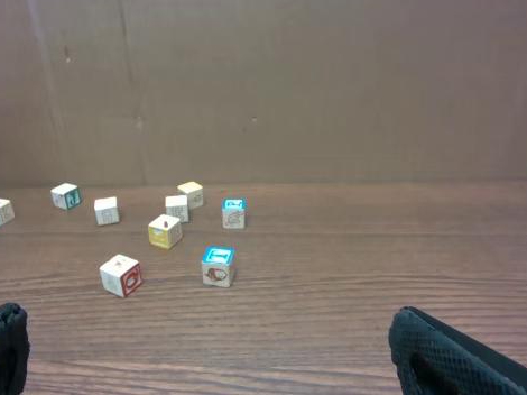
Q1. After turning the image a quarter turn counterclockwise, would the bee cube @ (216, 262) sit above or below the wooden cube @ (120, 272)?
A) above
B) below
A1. A)

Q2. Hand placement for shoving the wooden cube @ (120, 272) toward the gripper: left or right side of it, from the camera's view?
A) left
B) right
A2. A)

